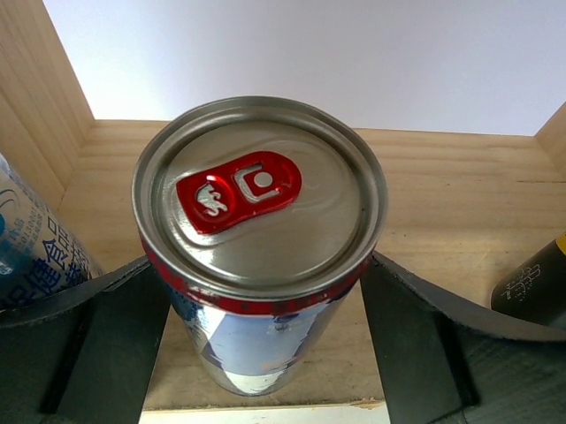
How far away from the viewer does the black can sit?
16.8 cm

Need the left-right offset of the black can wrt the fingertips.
right by 12.9 cm

